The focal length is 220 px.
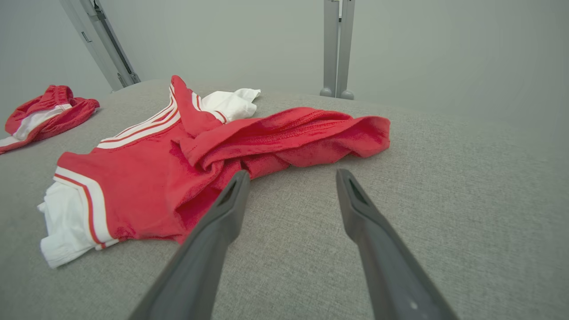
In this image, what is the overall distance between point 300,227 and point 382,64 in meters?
0.55

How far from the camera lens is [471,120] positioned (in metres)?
0.30

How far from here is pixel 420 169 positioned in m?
0.23

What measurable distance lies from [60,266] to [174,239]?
0.11 meters

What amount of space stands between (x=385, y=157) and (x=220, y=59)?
2.495 feet

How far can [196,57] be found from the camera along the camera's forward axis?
0.85 m

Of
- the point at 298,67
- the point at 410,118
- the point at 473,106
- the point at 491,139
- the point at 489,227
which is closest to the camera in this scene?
the point at 489,227

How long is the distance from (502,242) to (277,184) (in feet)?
0.62

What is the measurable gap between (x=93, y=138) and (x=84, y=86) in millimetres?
665

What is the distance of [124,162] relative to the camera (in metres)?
0.27

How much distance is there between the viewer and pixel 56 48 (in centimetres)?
68.6

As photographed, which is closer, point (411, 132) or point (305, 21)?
point (411, 132)

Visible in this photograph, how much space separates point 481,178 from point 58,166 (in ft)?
1.54

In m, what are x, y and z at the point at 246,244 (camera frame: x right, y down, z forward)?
(-0.032, 0.072, 0.182)

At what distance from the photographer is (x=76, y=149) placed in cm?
32.6

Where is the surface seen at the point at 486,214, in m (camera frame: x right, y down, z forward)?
(0.170, 0.047, 0.180)

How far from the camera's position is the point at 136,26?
892mm

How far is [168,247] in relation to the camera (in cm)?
18.9

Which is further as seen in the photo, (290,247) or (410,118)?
(410,118)

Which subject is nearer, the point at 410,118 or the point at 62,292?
the point at 62,292

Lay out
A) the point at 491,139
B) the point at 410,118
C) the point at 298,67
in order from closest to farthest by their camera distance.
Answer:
the point at 491,139 < the point at 410,118 < the point at 298,67

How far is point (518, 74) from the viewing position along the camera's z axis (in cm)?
45.5

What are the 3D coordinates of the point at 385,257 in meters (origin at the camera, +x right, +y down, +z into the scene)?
(0.031, 0.030, 0.066)
